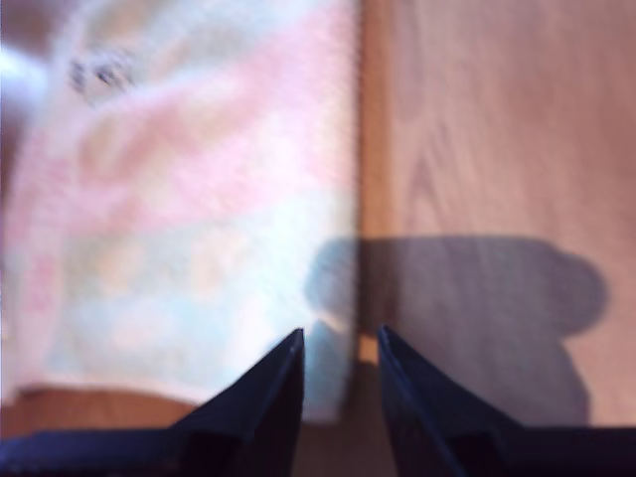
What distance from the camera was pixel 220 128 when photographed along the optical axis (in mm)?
226

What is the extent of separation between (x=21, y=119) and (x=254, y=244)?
0.819 ft

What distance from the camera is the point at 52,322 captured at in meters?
0.231

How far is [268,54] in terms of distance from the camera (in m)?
0.222

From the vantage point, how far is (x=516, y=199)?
0.154 m

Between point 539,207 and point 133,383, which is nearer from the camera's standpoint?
point 539,207

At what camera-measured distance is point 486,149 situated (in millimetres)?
163

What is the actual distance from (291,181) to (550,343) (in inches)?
4.53

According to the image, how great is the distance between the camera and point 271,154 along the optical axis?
0.672ft

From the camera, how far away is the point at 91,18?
308mm

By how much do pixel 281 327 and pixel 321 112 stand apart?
0.094m

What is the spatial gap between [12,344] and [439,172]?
239 millimetres

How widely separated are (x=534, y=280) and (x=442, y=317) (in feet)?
0.105

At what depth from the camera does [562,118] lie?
0.152 metres

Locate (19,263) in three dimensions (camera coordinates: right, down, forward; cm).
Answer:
(-17.1, 1.1, 25.3)

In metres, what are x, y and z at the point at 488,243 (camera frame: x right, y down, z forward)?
(0.056, 0.000, 0.156)

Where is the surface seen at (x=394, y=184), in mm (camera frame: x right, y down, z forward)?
(27, -24, 177)

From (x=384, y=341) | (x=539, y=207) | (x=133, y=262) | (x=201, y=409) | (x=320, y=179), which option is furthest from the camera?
(x=133, y=262)

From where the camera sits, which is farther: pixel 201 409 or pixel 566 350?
pixel 566 350

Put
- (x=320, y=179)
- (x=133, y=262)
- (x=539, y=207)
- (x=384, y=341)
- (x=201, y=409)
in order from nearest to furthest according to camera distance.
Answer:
1. (x=201, y=409)
2. (x=384, y=341)
3. (x=539, y=207)
4. (x=320, y=179)
5. (x=133, y=262)

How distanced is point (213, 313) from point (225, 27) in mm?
153

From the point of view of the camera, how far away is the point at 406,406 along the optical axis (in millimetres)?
97

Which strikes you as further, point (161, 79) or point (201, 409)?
point (161, 79)
